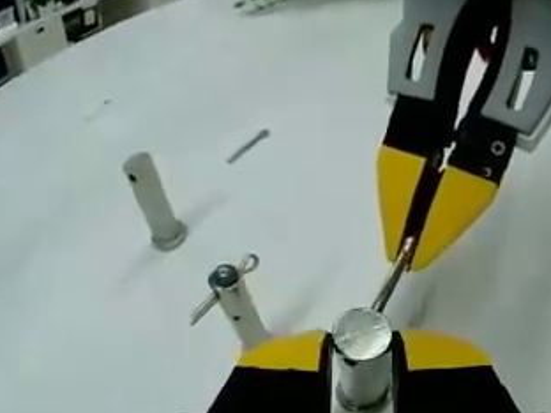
- Taking depth into account, what's the distance between the loose cotter pin at <246, 149> and the spot at pixel <218, 57>? Round it. Tell me briefly.
- Around 0.28 metres, point to point.
- Estimate the real-world distance between the spot at pixel <468, 216> and the spot at pixel <336, 53>. Round it. Tell me briefly.
- 0.41 metres
- depth of the spot at pixel <392, 18>
Round it. Tell me briefly.
- The camera is 0.60 metres from the spot at pixel <392, 18>.
- Tell me the distance from the viewpoint to the loose cotter pin at <246, 149>. Round it. Tell me briefly.
- Roughly 0.33 metres from the viewpoint.
- Depth estimate for the spot at pixel <384, 355>, please. Round it. Tell me briefly.
- I'd say 0.11 metres.
- I wonder if the spot at pixel <336, 53> is further away from the camera than the spot at pixel <468, 216>.
- yes
